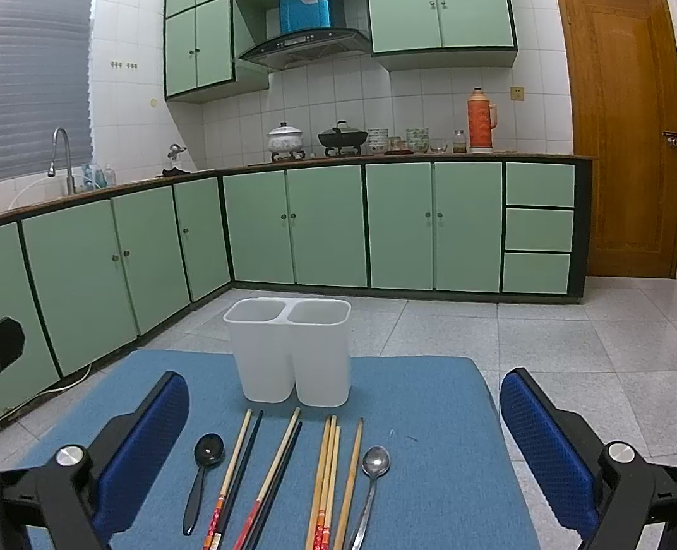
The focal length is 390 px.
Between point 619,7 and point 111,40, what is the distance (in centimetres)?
336.6

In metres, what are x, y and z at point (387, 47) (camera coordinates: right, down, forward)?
(0.263, -1.235, 1.837)

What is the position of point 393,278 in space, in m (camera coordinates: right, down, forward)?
(0.307, 0.022, 2.150)

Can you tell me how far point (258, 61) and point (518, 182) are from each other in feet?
5.819

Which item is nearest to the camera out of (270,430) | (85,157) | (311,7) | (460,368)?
(270,430)

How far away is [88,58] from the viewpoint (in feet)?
5.686

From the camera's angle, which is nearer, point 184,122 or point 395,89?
point 395,89

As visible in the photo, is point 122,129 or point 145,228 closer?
point 145,228

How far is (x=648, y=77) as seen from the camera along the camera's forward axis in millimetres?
1678

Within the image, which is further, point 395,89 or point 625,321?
point 395,89

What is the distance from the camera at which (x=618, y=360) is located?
1270mm

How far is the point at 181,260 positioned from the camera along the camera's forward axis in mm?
2047

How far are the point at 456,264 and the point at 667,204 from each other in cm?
164.6

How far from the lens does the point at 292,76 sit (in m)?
2.522

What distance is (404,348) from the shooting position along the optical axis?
1634mm

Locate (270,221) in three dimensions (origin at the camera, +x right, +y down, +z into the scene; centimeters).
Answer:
(-41.1, -32.3, 231.2)

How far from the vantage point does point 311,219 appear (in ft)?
7.269

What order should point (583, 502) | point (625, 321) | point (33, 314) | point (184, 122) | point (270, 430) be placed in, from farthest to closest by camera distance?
point (184, 122) > point (625, 321) > point (33, 314) > point (270, 430) > point (583, 502)

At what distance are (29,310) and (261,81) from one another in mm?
2117

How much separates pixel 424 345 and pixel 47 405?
65.15 inches

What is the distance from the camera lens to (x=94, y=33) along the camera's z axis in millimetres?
1726

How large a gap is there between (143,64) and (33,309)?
188.5cm

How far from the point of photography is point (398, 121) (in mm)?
2379
